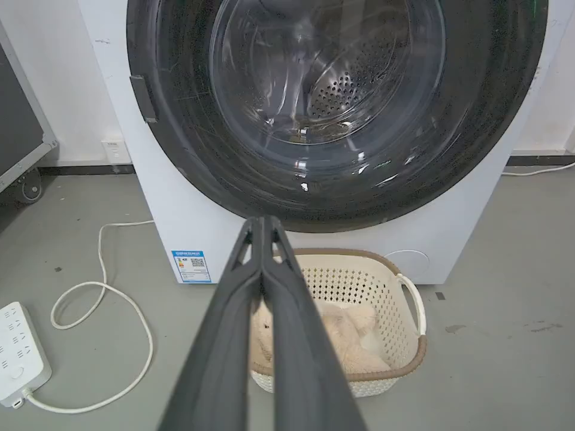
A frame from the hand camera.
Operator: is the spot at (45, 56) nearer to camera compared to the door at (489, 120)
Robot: no
